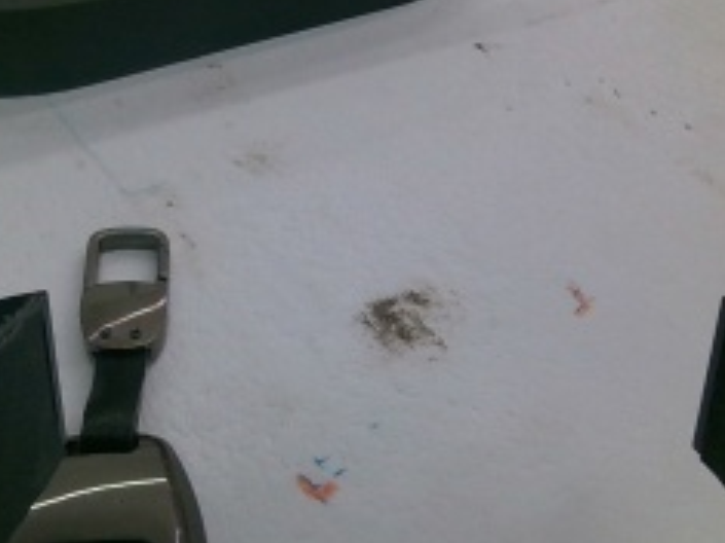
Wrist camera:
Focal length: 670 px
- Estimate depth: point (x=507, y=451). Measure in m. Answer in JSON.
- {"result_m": 0.164}
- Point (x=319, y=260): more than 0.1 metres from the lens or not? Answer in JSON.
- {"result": true}
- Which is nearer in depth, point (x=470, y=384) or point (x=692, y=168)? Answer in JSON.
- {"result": "point (x=470, y=384)"}
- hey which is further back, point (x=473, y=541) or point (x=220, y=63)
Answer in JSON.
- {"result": "point (x=220, y=63)"}
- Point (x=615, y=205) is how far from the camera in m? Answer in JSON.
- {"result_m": 0.237}
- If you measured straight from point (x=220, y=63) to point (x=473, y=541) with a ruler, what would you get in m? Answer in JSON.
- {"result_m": 0.191}
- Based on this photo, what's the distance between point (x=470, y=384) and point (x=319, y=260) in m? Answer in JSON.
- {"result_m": 0.055}
